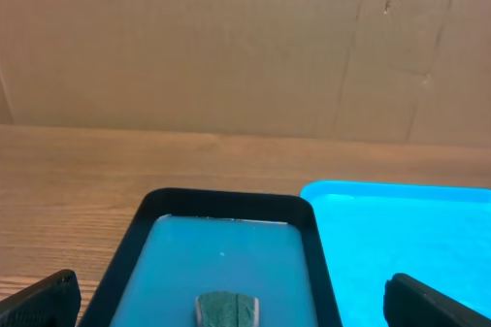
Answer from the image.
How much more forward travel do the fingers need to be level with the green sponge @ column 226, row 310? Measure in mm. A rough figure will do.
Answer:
104mm
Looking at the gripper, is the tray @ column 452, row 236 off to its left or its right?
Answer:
Right
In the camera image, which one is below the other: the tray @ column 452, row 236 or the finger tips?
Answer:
The finger tips
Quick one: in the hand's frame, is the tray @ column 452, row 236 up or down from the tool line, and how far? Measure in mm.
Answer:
Down by 154mm
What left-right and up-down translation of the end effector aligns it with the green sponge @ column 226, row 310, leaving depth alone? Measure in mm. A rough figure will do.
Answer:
Left by 5mm / down by 130mm
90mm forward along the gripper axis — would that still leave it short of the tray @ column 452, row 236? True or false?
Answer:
True
